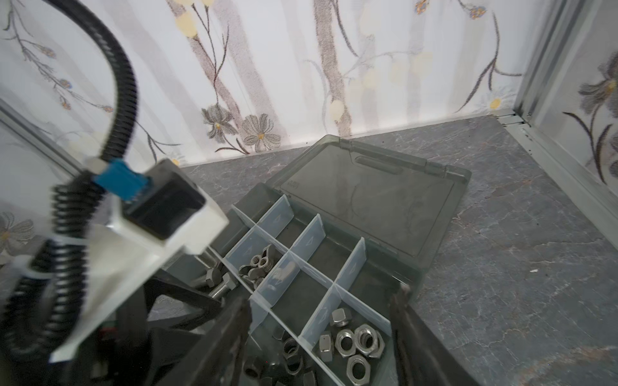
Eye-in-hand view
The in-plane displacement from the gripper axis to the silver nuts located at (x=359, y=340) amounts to 4.9 centimeters to the right and 15.4 centimeters down.
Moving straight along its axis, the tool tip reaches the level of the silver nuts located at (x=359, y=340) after 7.9 centimeters.
